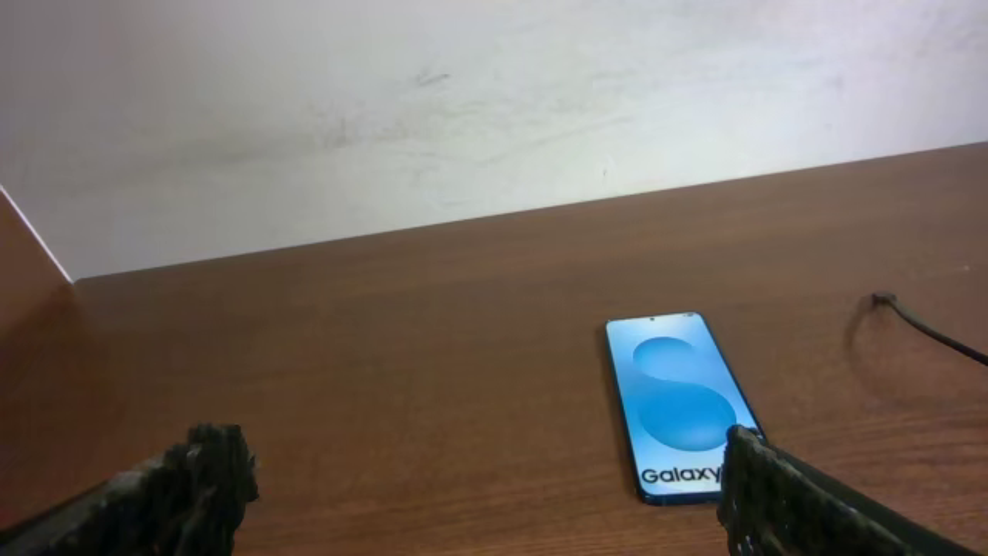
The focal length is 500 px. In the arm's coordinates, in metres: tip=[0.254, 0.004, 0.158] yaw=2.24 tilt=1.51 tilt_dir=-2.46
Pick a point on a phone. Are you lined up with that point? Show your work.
Phone: at (684, 402)
Spot straight below the gripper: below the image
Error right in the image: about 0.093 m
Error up in the image: about 0.169 m
Image right, in the arm's axes = (cos(yaw), sin(yaw)) = (cos(2.24), sin(2.24)) = (-0.620, 0.784)
Image up, in the arm's axes = (-sin(yaw), cos(yaw)) = (-0.784, -0.620)
Move = error right * image right + error up * image up = 0.093 * (-0.620, 0.784) + 0.169 * (-0.784, -0.620) = (-0.190, -0.032) m
Target = tip + move = (0.254, 0.004) + (-0.190, -0.032) = (0.064, -0.028) m
Length of the move = sqrt((-0.190)^2 + (-0.032)^2) = 0.193 m
Lined up (within 0.02 m)? 0.193 >= 0.02, so no
